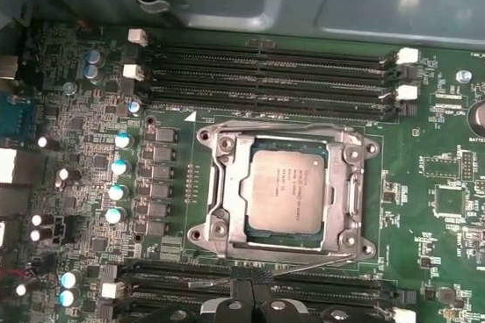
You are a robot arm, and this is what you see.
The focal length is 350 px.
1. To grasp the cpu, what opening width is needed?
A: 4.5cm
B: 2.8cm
A
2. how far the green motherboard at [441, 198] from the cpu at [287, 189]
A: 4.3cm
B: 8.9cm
B
